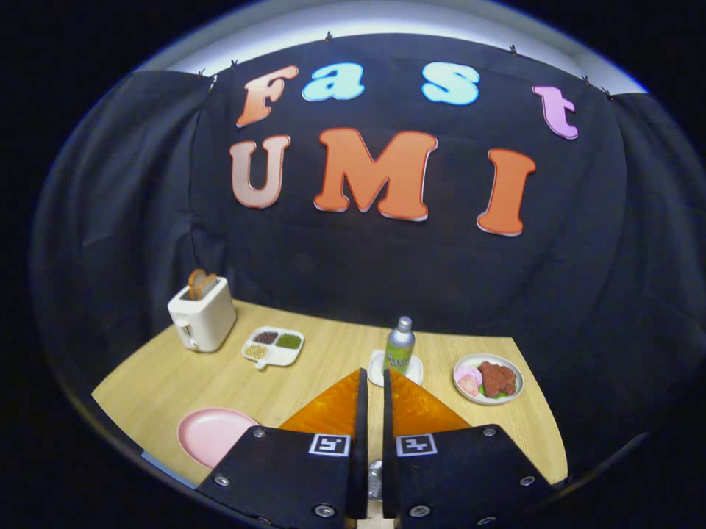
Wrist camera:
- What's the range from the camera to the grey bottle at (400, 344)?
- Looks like 44.8 centimetres.
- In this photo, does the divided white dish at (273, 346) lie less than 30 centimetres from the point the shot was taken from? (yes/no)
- no
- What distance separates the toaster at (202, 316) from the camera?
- The camera is 50.0 centimetres from the toaster at (202, 316).
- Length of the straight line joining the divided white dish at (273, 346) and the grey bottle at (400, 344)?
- ~34.8 centimetres
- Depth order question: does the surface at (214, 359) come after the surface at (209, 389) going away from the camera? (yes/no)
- yes
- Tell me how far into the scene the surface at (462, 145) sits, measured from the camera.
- Looks like 53.7 centimetres.
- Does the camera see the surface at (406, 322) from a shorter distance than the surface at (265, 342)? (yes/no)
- yes
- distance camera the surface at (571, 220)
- It's roughly 50.4 centimetres from the lens.
